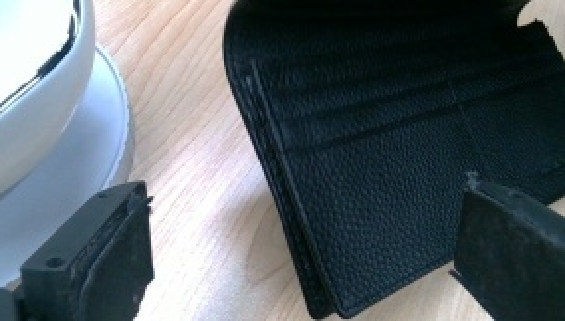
- How far into the scene is the spot at pixel (169, 100), counting from the camera?
a: 12.4 cm b: 7.3 cm c: 21.3 cm d: 4.2 cm
- c: 21.3 cm
- Relative to the camera, is the spot at pixel (157, 50) farther off than the spot at pixel (397, 44)?
a: No b: Yes
- b: Yes
- Check if the spot at pixel (193, 207) is closer to camera than the spot at pixel (298, 260).
a: Yes b: No
- b: No
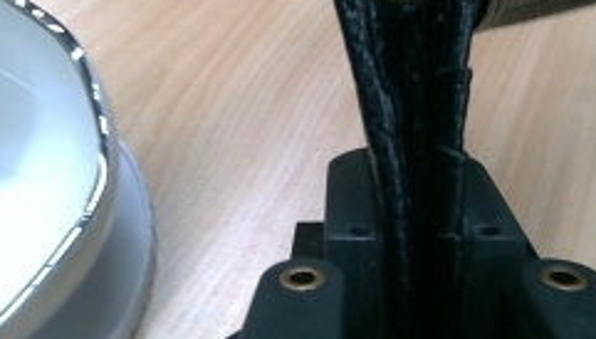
- How far into the scene is the spot at pixel (70, 278), counting from the camera?
a: 16.9 cm b: 36.8 cm
- a: 16.9 cm
- Relative to the camera, is the spot at pixel (552, 105) farther off than the spot at pixel (288, 176)?
a: Yes b: No
- a: Yes
- Check if the spot at pixel (481, 40) is closer to camera than the spot at pixel (374, 112).
a: Yes b: No
- b: No
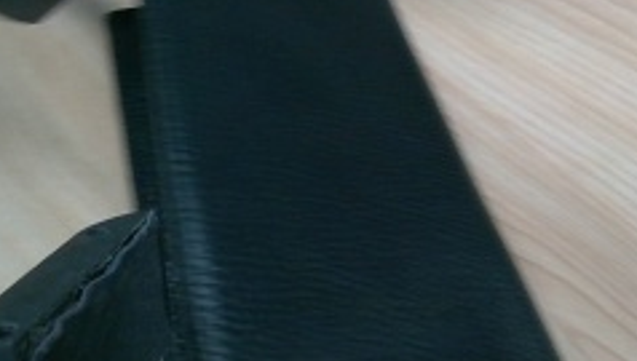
- How far into the scene is the spot at pixel (598, 156), counting from the camera?
a: 29.4 cm b: 18.9 cm
- b: 18.9 cm
- Relative to the camera, is the spot at pixel (600, 172) farther off than the spot at pixel (517, 41)?
a: Yes b: No
- b: No
- Check if the spot at pixel (183, 38) is closer to camera than the spot at pixel (592, 70).
a: Yes b: No
- a: Yes
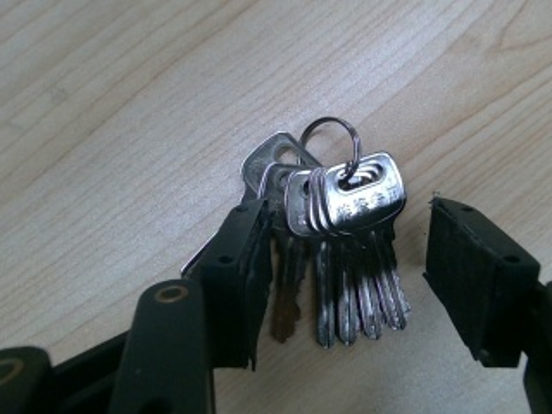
- How far into the scene is the spot at pixel (418, 261), counting from the camera?
a: 10.1 cm b: 6.0 cm c: 3.6 cm d: 2.1 cm
- a: 10.1 cm
